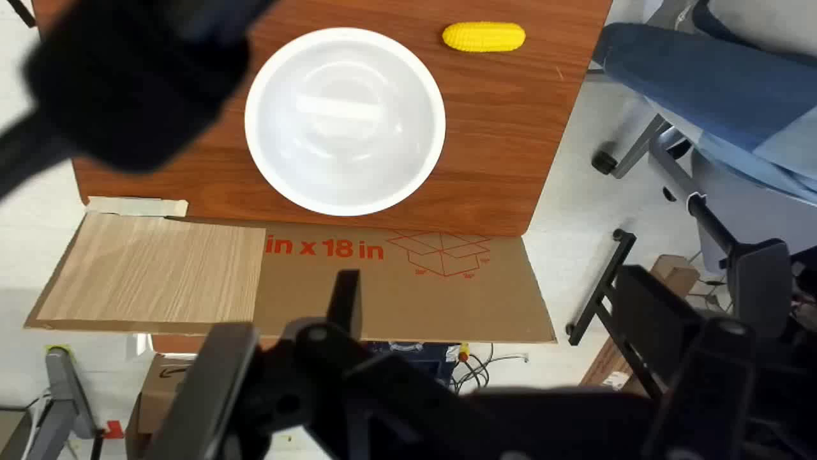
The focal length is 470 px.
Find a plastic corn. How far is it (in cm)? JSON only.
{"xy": [484, 37], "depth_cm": 49.9}
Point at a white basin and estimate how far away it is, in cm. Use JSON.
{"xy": [344, 128], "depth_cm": 55.5}
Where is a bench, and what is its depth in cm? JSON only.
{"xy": [498, 140], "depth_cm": 59.4}
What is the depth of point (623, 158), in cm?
148.7
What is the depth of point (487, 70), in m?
0.54
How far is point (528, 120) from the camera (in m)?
0.58
